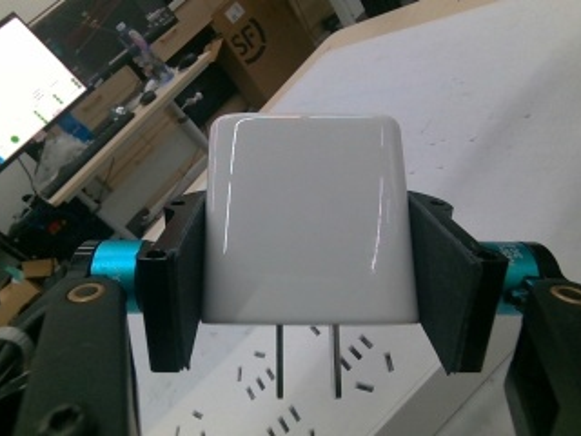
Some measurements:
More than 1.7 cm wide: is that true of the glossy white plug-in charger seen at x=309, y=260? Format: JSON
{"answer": true}

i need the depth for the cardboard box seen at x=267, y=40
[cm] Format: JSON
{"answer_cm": 250.5}

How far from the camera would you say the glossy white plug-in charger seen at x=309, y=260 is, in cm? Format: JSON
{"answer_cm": 7.6}

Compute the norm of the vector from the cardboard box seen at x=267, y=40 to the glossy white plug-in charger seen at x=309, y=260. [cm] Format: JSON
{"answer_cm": 268.2}

